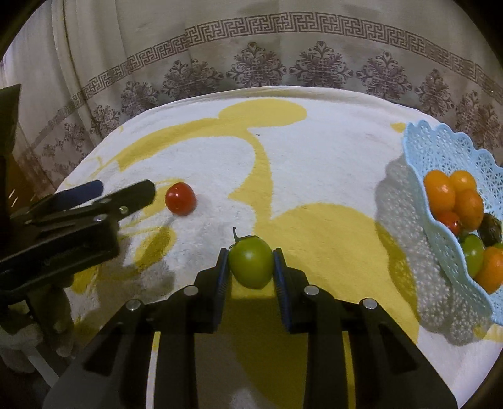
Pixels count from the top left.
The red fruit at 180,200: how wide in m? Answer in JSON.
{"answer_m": 0.03}

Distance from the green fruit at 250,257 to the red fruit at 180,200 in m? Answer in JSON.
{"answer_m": 0.09}

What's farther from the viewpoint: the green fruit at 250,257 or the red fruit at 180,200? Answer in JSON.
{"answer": "red fruit"}

